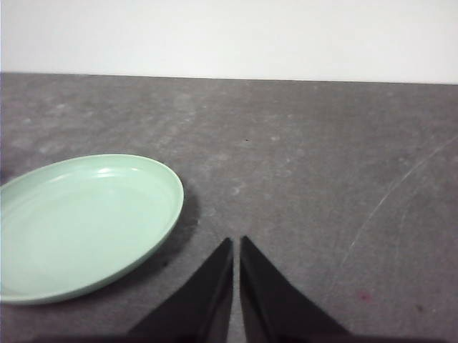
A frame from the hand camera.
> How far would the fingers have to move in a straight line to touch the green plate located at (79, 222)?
Approx. 24.8 cm.
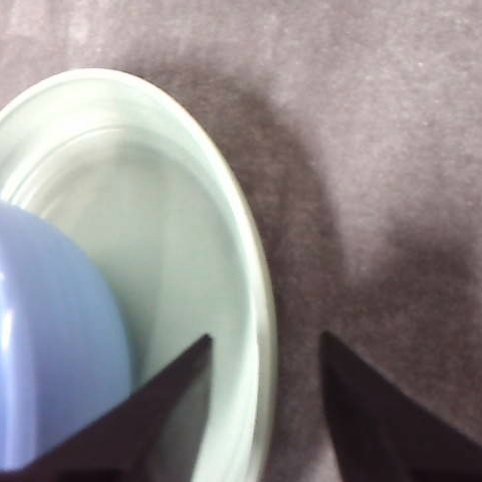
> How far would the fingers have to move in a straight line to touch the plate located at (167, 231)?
Approx. 5.9 cm.
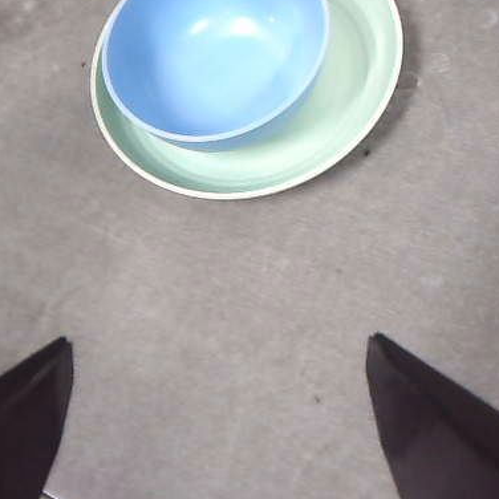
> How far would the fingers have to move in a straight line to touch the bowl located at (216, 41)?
Approx. 32.9 cm.
